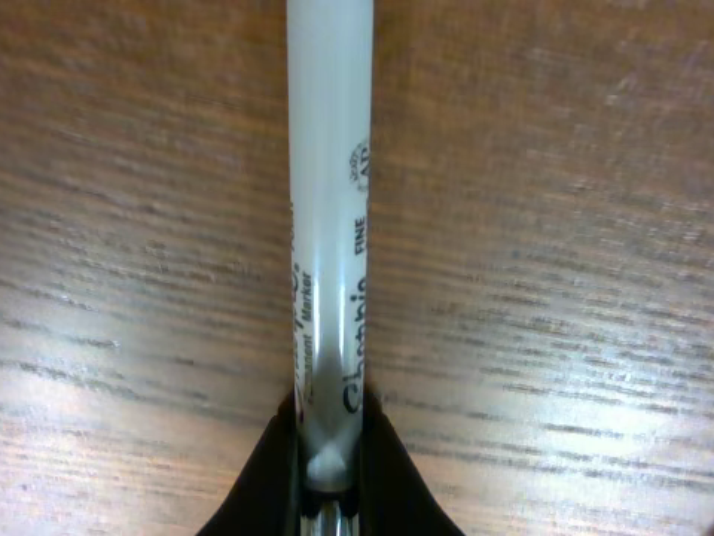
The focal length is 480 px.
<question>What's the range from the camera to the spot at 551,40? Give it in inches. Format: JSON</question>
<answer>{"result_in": 2.7}</answer>
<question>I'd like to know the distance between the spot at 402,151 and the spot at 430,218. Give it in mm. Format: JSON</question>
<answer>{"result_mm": 12}</answer>
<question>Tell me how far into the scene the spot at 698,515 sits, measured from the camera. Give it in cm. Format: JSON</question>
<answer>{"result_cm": 10.8}</answer>
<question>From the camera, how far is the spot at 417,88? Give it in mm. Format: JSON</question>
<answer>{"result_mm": 70}</answer>
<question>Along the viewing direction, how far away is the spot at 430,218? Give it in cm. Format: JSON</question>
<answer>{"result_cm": 7.9}</answer>
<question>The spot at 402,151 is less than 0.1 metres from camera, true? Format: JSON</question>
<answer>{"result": true}</answer>
